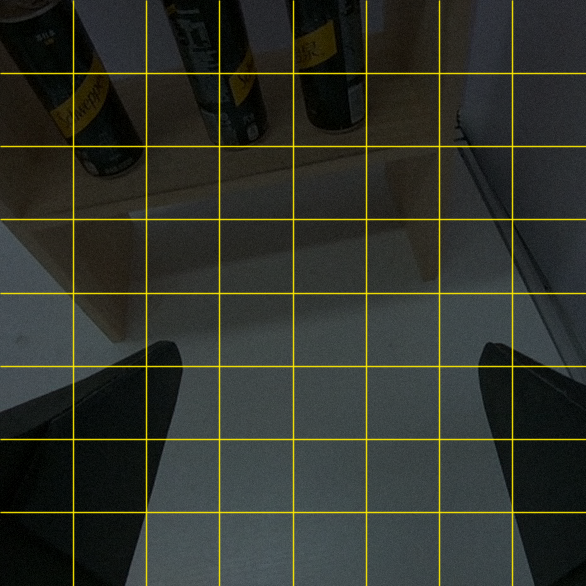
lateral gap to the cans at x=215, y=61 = Left by 3.4 inches.
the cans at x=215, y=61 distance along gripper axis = 11.2 inches.
